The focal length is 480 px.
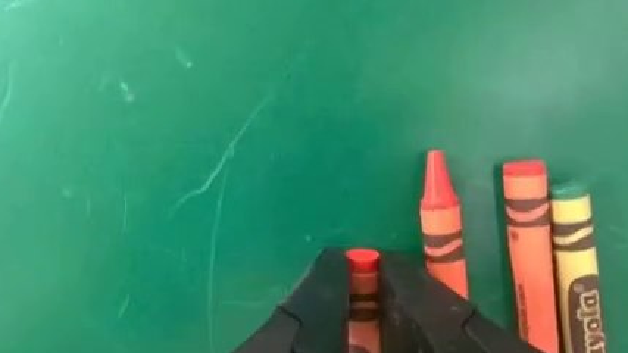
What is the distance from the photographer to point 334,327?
0.222 feet

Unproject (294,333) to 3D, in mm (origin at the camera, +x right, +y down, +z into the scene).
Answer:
(-3, 22, 66)

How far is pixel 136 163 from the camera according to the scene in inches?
4.34

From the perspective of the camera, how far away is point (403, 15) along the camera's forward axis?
4.03 inches

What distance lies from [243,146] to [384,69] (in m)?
0.04

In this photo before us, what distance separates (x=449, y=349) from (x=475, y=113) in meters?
0.06

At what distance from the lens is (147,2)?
0.10 m

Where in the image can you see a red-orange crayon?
(362, 271)

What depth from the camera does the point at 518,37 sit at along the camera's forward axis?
4.00 inches

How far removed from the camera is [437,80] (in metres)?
0.10

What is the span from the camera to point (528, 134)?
10.4 cm

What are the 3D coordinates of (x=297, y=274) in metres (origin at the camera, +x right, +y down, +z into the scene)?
(-0.004, 0.023, 0.112)

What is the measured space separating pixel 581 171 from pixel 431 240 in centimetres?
3.7

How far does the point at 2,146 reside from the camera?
11.2cm

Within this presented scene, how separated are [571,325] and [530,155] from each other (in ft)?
0.13
